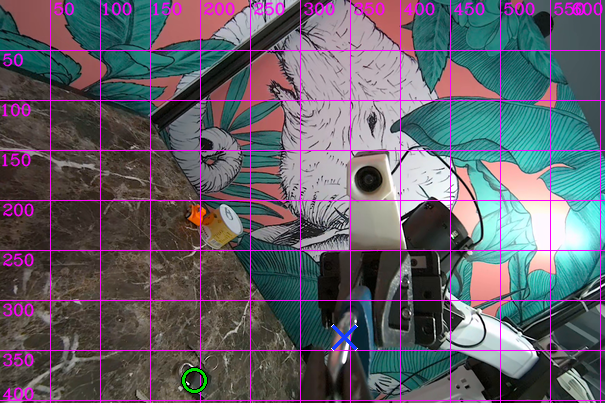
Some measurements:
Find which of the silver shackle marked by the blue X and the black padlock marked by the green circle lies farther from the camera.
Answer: the black padlock
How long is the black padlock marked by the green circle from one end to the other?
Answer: 2.0 inches
